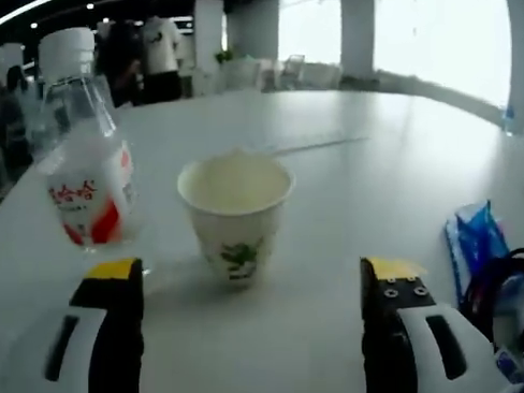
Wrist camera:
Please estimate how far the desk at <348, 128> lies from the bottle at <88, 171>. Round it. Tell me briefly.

A string stretched from the desk at <348, 128> to the bottle at <88, 171> would measure 53 centimeters.

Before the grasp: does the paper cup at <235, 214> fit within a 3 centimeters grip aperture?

No

